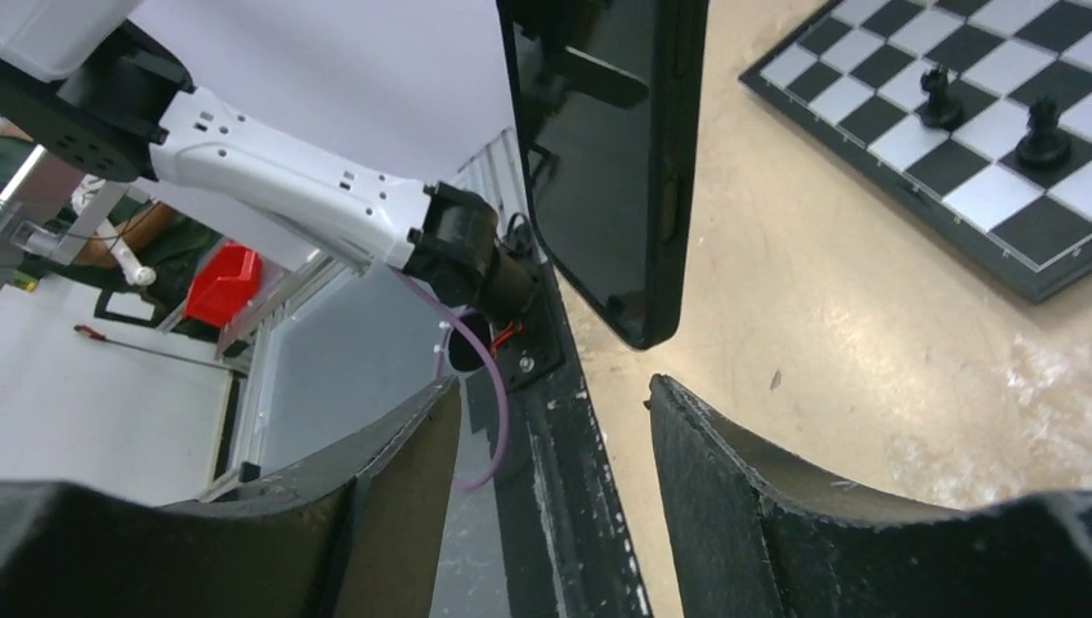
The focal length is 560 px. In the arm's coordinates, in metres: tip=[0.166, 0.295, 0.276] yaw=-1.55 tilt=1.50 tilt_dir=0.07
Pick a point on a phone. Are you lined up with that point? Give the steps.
Phone: pixel (604, 54)
Spot straight below the gripper: (823, 593)
Offset right in the picture ≈ 0.054 m, ignoring height (the point only appears left of the landing spot because of the viewpoint)
Offset up in the picture ≈ 0.044 m
Picture right, in the arm's axes = (cos(yaw), sin(yaw)) = (cos(-1.55), sin(-1.55)) = (0.021, -1.000)
Picture up, in the arm's axes = (-sin(yaw), cos(yaw)) = (1.000, 0.021)
Move = offset right · picture right + offset up · picture up = 0.054 · (0.021, -1.000) + 0.044 · (1.000, 0.021) = (0.045, -0.053) m
Target = tip + move = (0.166, 0.295) + (0.045, -0.053) = (0.211, 0.242) m
Length of the move = √(0.045² + (-0.053)²) = 0.070 m
Lined up (within 0.02 m)? 0.070 ≥ 0.02, so no
